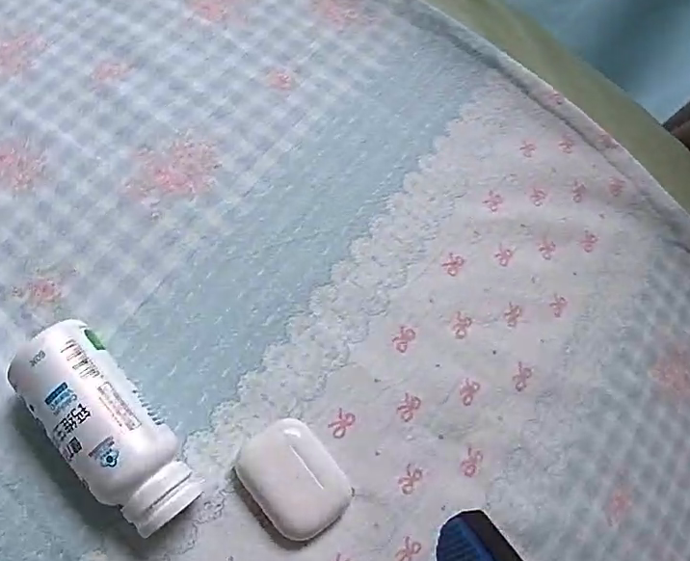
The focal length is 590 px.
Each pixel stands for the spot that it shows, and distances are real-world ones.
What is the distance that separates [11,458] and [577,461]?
0.326 metres

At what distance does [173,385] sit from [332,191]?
15.4 centimetres

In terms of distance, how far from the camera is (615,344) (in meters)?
0.372

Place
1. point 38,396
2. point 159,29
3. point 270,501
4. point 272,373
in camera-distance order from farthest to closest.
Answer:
point 159,29, point 272,373, point 270,501, point 38,396

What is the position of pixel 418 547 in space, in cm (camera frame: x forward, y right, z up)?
(29.1, 4.5, -13.8)

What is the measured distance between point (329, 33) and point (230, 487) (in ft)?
1.074

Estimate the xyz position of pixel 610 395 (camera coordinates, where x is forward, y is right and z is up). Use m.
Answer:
(0.356, 0.178, -0.067)

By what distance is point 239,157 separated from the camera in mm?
361

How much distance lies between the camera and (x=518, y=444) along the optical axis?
0.327 meters

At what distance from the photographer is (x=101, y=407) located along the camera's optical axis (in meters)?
0.242

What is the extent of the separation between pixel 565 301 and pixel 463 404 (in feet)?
0.354

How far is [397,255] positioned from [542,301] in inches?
3.98

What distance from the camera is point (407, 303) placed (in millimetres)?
346

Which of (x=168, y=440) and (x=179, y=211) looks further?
(x=179, y=211)

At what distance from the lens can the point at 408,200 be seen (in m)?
0.376

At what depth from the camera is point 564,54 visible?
49.1cm

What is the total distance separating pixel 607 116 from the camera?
1.497 ft

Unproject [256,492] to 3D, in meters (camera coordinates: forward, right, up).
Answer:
(0.275, -0.041, -0.103)

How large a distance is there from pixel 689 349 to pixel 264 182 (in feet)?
1.079

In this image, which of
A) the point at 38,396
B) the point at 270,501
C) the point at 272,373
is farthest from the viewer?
the point at 272,373

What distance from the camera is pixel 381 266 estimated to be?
352 mm

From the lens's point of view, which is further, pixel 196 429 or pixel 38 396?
pixel 196 429

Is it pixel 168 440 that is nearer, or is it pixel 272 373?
pixel 168 440
